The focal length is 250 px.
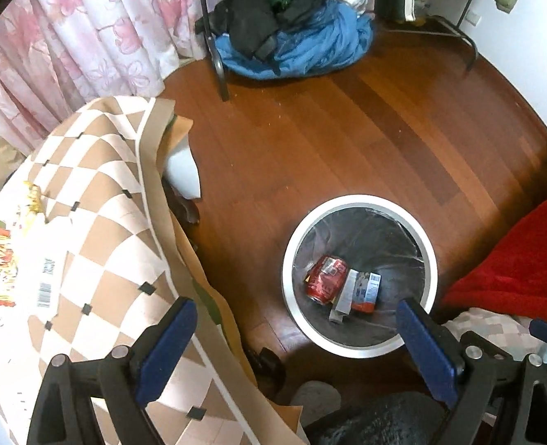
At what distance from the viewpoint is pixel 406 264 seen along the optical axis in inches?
16.13

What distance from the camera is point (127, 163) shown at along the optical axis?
29.3cm

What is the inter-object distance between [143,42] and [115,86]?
226 millimetres

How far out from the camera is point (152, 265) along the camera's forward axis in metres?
0.23

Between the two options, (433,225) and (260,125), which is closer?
(433,225)

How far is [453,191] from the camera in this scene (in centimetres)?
67.5

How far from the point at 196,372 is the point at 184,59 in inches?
48.30

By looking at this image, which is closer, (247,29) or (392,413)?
(392,413)

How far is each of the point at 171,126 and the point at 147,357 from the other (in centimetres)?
46.4

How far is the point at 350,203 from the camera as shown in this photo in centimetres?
38.4

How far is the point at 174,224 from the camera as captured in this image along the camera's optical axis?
0.40m

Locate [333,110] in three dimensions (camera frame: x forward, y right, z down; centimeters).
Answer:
(80.0, 20.4, -39.3)

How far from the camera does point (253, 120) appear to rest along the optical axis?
803 millimetres

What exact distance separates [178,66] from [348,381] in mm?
1365

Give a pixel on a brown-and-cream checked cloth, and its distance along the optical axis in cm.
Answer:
[100,211], 22.5 cm

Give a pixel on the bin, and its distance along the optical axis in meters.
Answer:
[293,248], 0.361 meters

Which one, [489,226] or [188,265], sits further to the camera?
[489,226]

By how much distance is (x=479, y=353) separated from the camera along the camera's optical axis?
0.05 metres

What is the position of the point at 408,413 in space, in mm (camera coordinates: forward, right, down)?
(175, 134, 199)

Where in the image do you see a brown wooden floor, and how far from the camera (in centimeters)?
(334, 133), 76.6 centimeters
